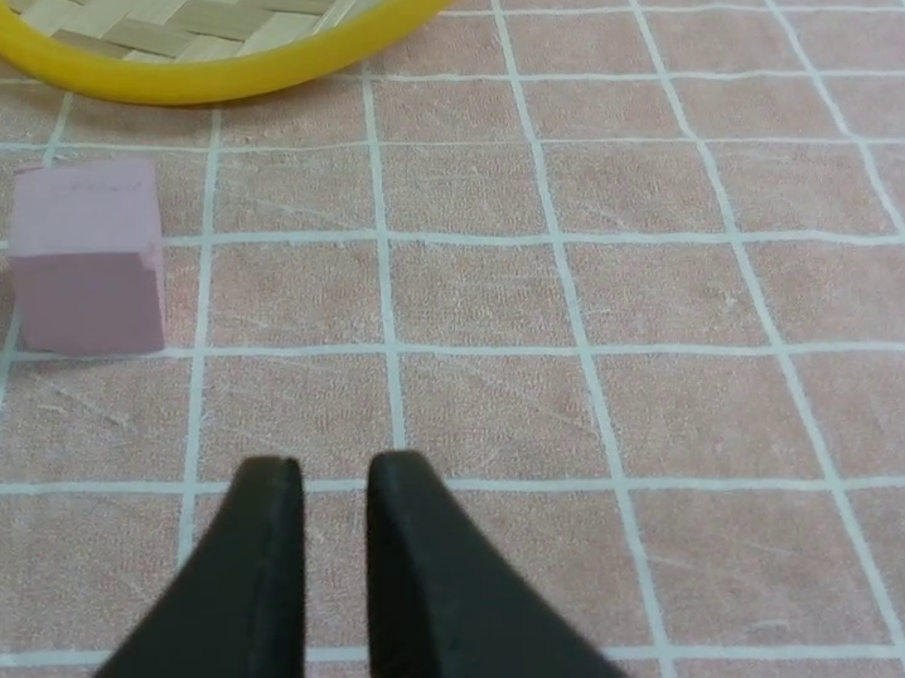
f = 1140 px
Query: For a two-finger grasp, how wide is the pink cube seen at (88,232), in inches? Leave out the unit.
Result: 1.4
